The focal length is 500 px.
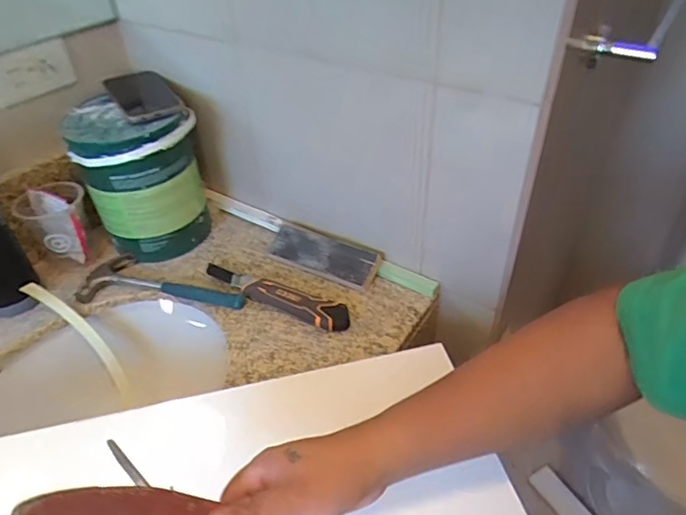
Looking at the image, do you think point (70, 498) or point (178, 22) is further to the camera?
point (178, 22)

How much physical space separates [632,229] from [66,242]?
1.203m

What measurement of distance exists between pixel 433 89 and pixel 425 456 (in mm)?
381

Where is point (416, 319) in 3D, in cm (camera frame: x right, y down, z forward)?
(10.1, 8.5, 68.7)

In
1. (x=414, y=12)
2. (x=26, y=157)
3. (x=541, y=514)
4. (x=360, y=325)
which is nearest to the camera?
(x=414, y=12)

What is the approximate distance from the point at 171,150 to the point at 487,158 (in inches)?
17.68

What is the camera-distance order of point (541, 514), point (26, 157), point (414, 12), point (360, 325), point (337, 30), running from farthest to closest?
point (541, 514), point (26, 157), point (360, 325), point (337, 30), point (414, 12)

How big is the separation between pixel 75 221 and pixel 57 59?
0.803 feet

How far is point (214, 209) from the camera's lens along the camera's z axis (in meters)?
0.909

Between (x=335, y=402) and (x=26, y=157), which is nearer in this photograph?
(x=335, y=402)

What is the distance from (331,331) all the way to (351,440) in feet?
1.006

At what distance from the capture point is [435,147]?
2.230ft

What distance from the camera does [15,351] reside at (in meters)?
0.693

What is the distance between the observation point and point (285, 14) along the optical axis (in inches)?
23.00

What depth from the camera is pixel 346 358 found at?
64.3 cm

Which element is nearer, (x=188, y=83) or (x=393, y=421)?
(x=393, y=421)

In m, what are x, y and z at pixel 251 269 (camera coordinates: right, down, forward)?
(-0.144, 0.018, 0.787)

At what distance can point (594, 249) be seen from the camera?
4.093 feet

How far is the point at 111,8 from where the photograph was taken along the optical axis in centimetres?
80.4

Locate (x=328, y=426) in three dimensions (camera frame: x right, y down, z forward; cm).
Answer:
(-1.7, 19.2, 56.8)

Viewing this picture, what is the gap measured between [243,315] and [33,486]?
303mm

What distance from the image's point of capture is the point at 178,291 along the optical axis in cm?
73.5

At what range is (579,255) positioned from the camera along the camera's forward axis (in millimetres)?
1264
